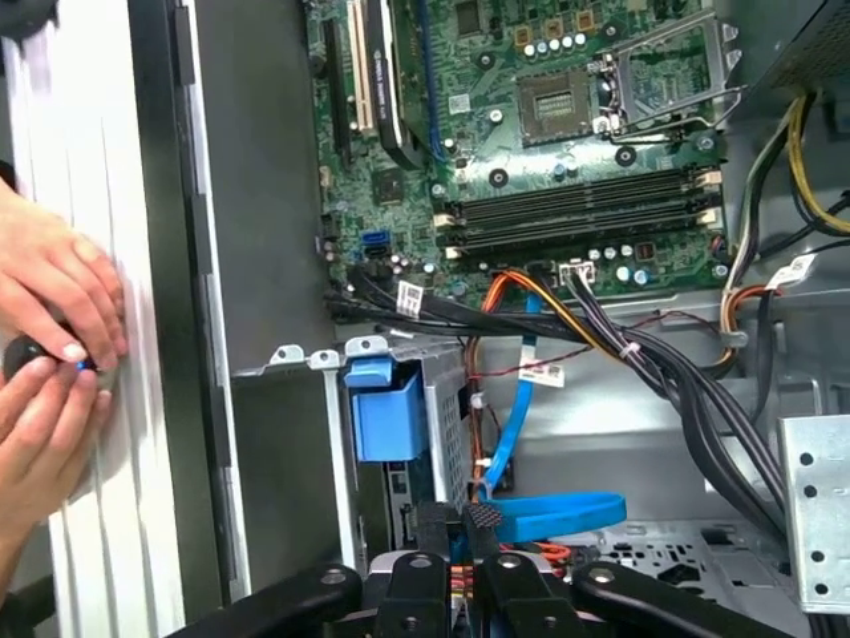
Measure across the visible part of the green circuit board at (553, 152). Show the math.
Physical span ~ 24.8 cm
Endpoints: (319, 152), (723, 152)
Span in pixels = 723 - 319 = 404 px
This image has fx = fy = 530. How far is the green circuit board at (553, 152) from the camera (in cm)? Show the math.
Depth = focal length * physical span / span in pixels = 530 * 24.8 / 404 = 32.5 cm
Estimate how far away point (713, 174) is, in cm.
27.9
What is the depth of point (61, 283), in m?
0.389
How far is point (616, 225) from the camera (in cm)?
29.3
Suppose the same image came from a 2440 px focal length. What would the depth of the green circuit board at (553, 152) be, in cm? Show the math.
Depth = focal length * physical span / span in pixels = 2440 * 24.8 / 404 = 149.8 cm
